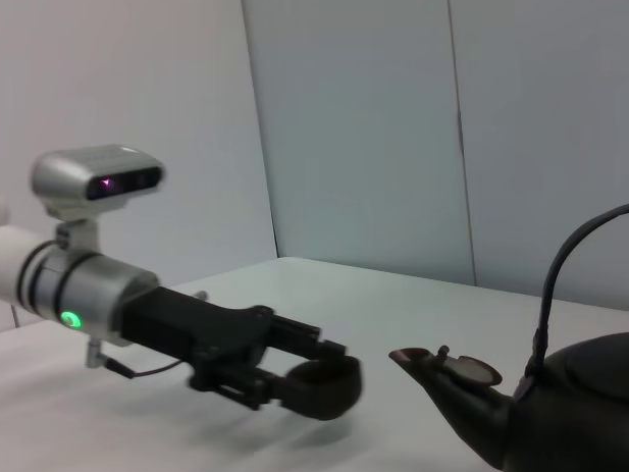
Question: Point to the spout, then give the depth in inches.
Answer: (442, 372), 11.1 inches

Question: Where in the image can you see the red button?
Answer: No red button in view, so I can't say.

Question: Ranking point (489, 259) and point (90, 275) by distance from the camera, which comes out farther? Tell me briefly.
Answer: That would be point (489, 259).

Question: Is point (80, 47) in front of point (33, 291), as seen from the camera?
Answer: No.

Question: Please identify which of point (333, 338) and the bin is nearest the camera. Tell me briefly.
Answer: I can't spot any bin.

